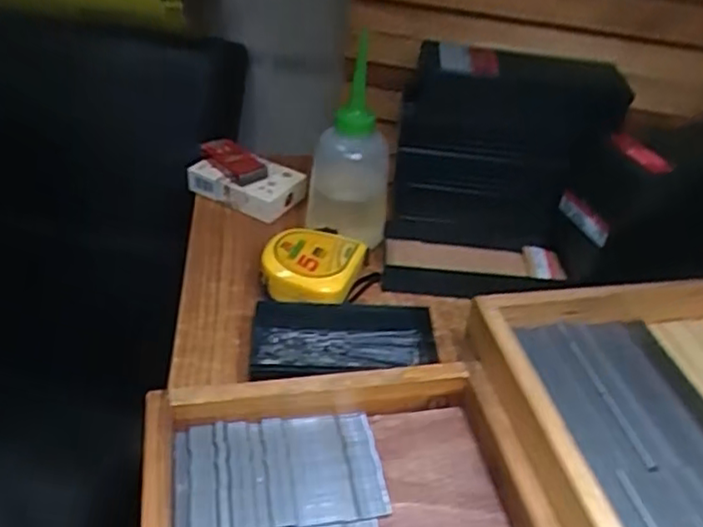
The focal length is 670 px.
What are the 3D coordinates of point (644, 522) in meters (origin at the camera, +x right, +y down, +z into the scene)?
(0.143, 0.126, 0.327)

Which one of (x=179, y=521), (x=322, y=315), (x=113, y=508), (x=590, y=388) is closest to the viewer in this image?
(x=179, y=521)

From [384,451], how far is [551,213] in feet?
0.798

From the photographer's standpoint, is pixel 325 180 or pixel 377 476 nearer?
pixel 377 476

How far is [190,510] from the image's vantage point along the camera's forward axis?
0.344 m

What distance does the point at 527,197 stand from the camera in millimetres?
538

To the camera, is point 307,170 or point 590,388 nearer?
point 590,388

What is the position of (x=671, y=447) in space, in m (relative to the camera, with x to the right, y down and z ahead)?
(0.174, 0.100, 0.365)

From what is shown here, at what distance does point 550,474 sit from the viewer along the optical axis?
334 mm

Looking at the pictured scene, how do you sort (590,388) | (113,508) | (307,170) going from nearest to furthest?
(590,388) → (307,170) → (113,508)

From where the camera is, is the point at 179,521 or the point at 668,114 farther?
the point at 668,114

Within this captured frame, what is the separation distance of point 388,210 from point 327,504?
25.5cm

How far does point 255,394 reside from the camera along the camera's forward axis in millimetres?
384

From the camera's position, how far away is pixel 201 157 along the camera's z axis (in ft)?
2.009

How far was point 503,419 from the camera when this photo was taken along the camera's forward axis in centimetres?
37.5

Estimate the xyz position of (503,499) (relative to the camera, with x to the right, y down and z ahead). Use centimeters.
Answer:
(8.4, 13.1, 37.0)

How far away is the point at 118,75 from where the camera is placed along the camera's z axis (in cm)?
72.0

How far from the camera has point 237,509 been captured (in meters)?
0.347

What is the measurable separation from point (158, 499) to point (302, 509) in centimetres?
7.5

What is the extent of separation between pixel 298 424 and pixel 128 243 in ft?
1.579

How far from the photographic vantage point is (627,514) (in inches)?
12.83

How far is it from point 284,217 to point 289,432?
23.4 centimetres

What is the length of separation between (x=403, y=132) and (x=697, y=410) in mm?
260
